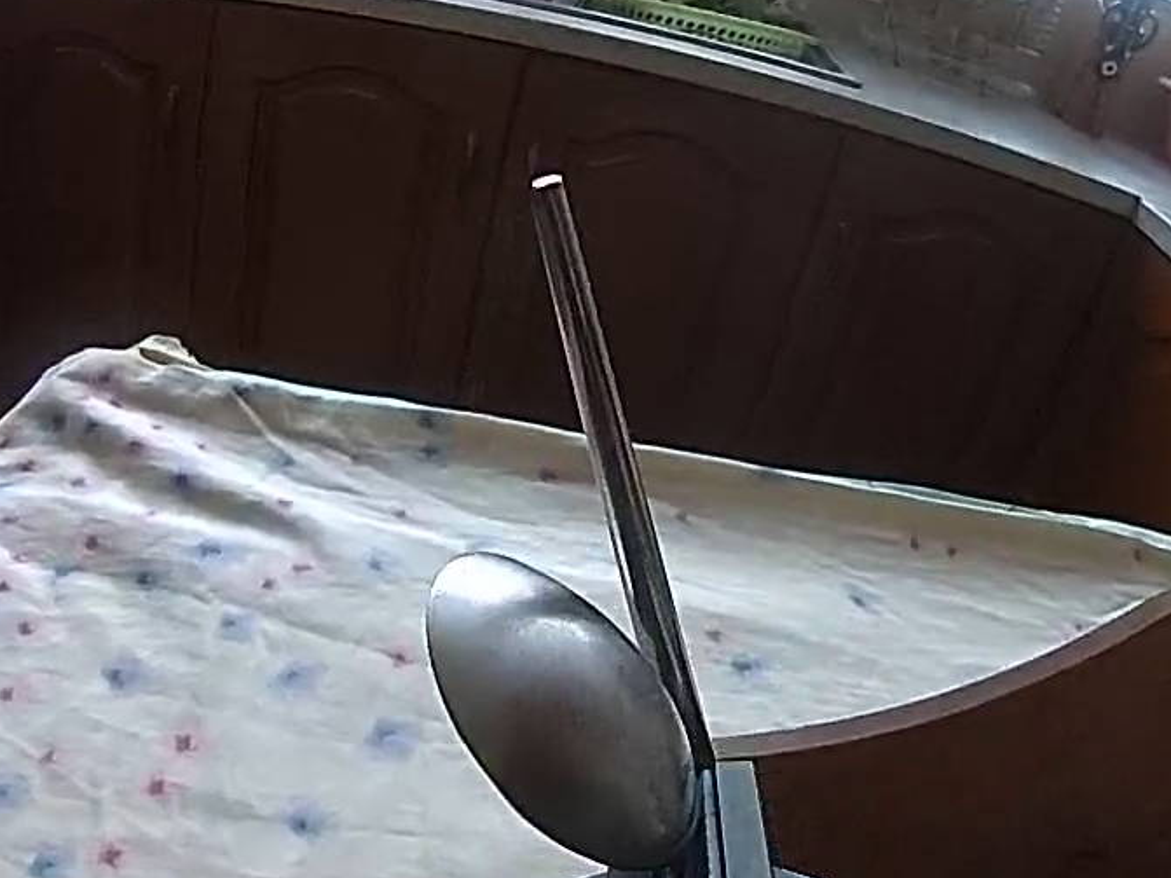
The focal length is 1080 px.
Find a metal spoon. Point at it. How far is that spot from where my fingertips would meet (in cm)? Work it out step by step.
Where the fingertips would meet: at (670, 802), depth ~ 13.1 cm
Metal spoon: at (555, 702), depth ~ 9.5 cm
Ahead = object depth - fingertip depth = 9.5 - 13.1 = -3.6 cm
Right of the fingertips ~ -1.0 cm
Down from the fingertips ~ -1.9 cm
Straight-line distance = sqrt(ahead**2 + right**2 + down**2) = sqrt((-3.6)**2 + (-1.0)**2 + (-1.9)**2) = 4.2 cm
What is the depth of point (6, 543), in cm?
32.5
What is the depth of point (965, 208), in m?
1.147
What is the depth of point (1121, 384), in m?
1.120
